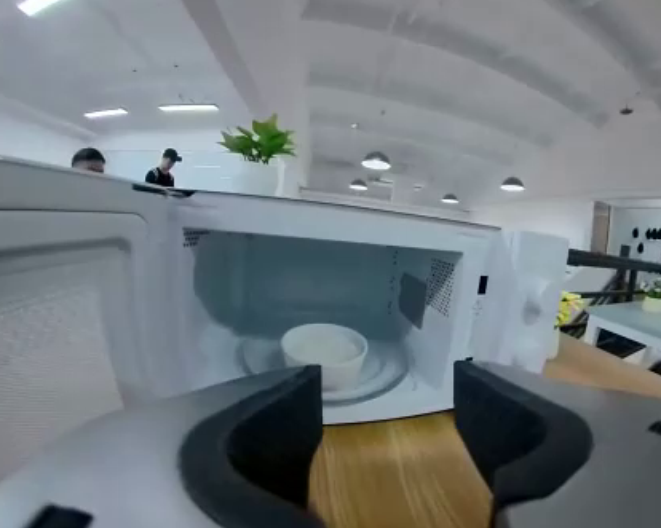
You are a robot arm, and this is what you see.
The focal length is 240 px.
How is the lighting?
Bright and even indoor light.
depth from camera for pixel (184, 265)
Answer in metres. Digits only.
0.224
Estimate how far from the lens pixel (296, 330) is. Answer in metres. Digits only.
0.306
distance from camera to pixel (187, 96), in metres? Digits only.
3.575
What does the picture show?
A gripper with black-tipped jaws faces an open white microwave with a white bowl inside, in a bright room with hanging lamps and two people in the background.
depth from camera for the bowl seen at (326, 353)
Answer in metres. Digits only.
0.282
